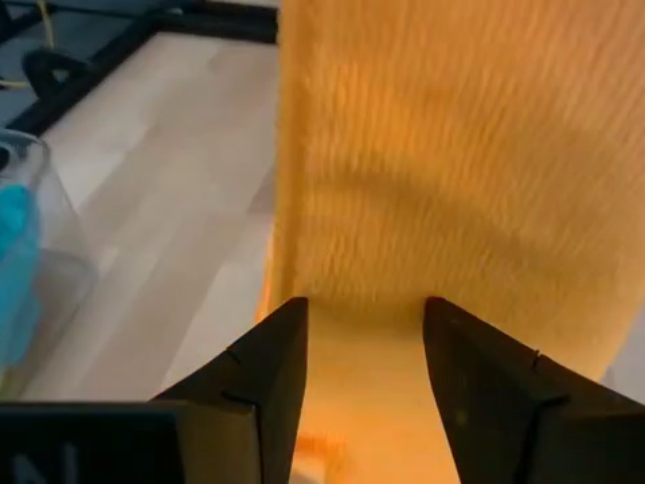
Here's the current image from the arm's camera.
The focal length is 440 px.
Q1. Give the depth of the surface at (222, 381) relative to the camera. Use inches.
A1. ~2.6 in

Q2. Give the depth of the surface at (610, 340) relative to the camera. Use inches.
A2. ~4.7 in

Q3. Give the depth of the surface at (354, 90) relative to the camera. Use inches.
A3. ~3.4 in

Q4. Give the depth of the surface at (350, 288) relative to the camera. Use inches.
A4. ~4.3 in

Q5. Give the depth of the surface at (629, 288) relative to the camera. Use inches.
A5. ~4.3 in

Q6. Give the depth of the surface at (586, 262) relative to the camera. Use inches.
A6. ~4.1 in

